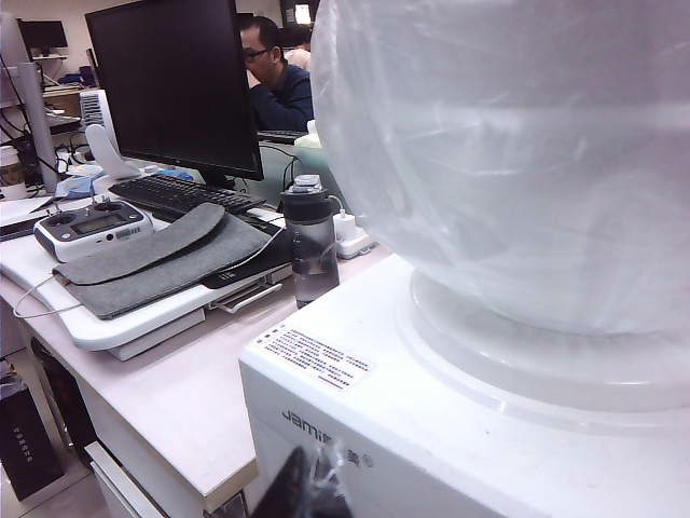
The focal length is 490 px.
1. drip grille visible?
Nope.
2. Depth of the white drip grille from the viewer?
Not in view.
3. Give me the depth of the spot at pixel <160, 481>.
About 61.5 cm.
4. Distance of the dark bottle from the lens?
About 69.9 cm.
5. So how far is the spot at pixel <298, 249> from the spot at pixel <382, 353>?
About 43.6 cm.
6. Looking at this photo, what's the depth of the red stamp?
Can't see any red stamp.
